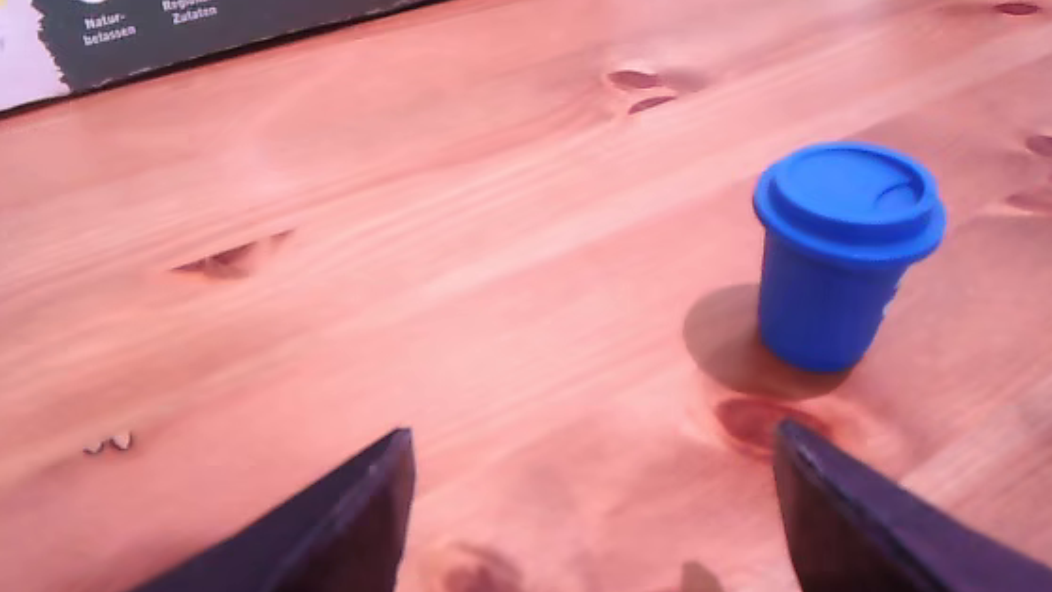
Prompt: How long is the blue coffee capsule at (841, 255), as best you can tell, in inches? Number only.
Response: 1.8

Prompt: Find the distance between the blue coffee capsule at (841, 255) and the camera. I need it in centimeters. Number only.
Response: 15.6

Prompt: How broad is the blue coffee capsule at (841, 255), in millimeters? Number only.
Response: 30

